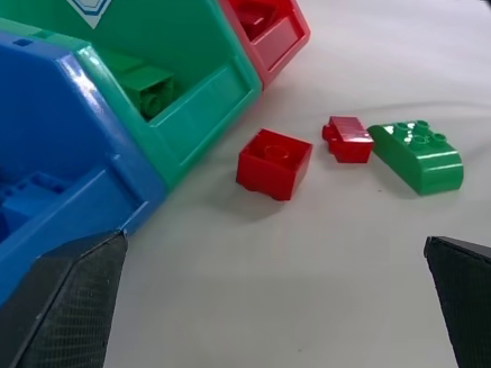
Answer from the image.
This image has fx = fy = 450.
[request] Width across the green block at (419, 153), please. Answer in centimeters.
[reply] Approx. 3.6 cm
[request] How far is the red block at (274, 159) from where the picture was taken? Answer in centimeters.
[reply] Approx. 23.1 cm
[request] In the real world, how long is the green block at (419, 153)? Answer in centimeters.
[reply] Approx. 5.7 cm
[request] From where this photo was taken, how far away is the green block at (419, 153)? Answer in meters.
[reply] Approx. 0.259 m
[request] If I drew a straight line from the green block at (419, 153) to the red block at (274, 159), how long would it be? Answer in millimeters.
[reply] Approx. 91 mm
